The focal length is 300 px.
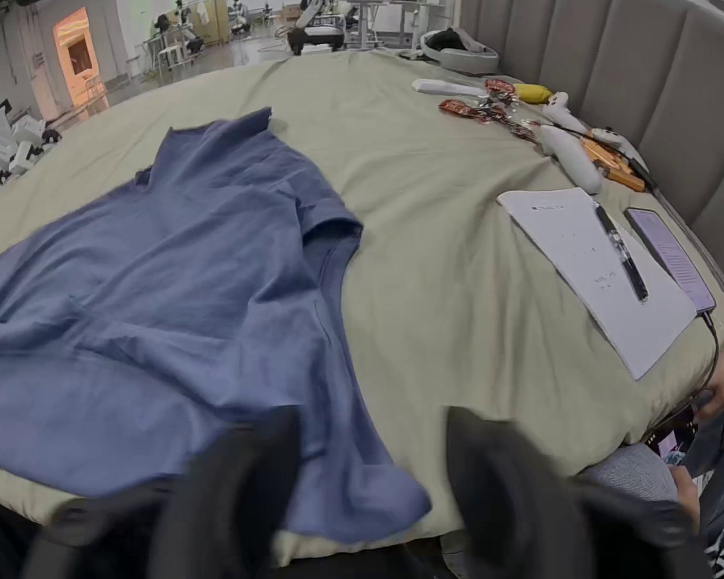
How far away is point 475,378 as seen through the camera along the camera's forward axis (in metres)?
0.165

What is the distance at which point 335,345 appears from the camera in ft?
0.579

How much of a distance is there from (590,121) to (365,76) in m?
0.483

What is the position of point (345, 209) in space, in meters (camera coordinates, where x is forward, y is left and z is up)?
(0.250, 0.014, 0.068)

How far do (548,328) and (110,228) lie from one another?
1.406 feet

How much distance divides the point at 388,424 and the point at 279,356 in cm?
7.4

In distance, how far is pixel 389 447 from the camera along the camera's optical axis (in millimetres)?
144

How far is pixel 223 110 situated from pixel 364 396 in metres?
0.538

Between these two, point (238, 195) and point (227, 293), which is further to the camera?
point (238, 195)

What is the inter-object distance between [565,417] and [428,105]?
0.483 m

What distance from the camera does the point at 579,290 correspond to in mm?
202

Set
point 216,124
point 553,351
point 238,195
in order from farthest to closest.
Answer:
point 216,124
point 238,195
point 553,351

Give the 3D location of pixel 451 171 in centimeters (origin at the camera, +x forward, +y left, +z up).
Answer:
(30.0, -9.7, 12.8)

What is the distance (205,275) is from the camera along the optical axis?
0.212 metres

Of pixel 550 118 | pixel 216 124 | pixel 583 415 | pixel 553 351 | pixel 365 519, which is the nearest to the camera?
pixel 365 519

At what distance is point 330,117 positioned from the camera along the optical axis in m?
0.391

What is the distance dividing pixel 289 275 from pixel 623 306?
0.894ft

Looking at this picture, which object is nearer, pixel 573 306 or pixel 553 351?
pixel 553 351

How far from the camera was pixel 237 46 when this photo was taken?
421.6 cm

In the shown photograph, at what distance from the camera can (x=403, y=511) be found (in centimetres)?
11.9

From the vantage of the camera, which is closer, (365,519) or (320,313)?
(365,519)

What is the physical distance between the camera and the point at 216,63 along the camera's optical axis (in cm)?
342.3

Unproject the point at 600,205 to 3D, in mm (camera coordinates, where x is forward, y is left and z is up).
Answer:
(272, -282, 100)
